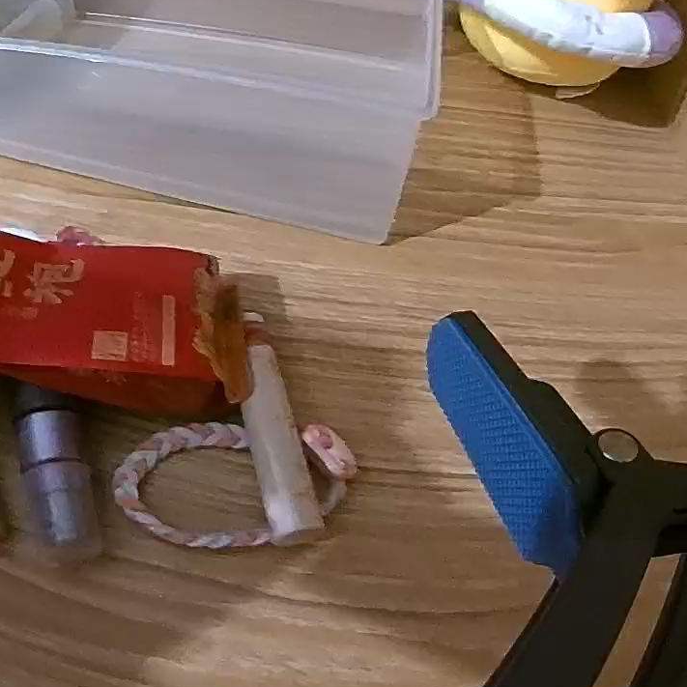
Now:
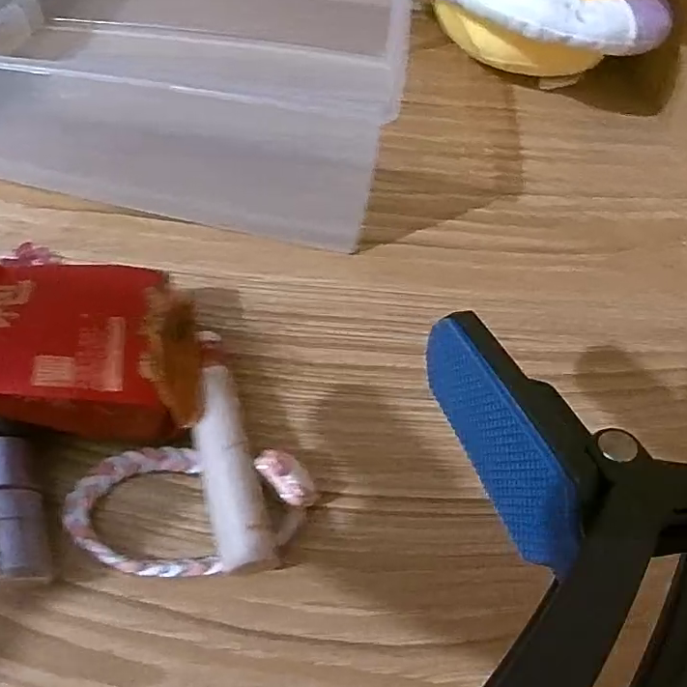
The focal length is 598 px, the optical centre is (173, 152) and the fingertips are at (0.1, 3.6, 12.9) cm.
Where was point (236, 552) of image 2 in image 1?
[283, 522]
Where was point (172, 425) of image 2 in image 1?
[222, 400]
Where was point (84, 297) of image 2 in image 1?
[136, 276]
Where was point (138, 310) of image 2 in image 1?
[189, 290]
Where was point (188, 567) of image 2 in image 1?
[236, 538]
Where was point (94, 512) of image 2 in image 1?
[142, 486]
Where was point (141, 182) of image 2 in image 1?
[177, 171]
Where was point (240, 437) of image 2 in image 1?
[285, 412]
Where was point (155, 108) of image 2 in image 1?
[190, 103]
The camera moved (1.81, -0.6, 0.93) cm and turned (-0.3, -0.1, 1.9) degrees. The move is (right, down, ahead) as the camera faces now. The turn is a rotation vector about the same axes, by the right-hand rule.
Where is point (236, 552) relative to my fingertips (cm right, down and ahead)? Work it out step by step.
In image 1: (283, 522)
Lens distortion: too large to triangulate
Depth by eye ≈ 13.0 cm
Right of the camera ≈ 1.6 cm
Down from the camera ≈ 10.4 cm
Offset = (right, down, depth) - fingertips = (1.6, 10.4, 13.0) - (0.1, 3.6, 12.9) = (1.5, 6.8, 0.1) cm
Between the fingers? no
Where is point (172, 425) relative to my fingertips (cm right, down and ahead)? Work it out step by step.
In image 1: (222, 400)
Lens distortion: too large to triangulate
Depth by eye ≈ 17.0 cm
Right of the camera ≈ 0.0 cm
Down from the camera ≈ 8.4 cm
Offset = (right, down, depth) - fingertips = (0.0, 8.4, 17.0) - (0.1, 3.6, 12.9) = (-0.1, 4.8, 4.1) cm
Between the fingers? no
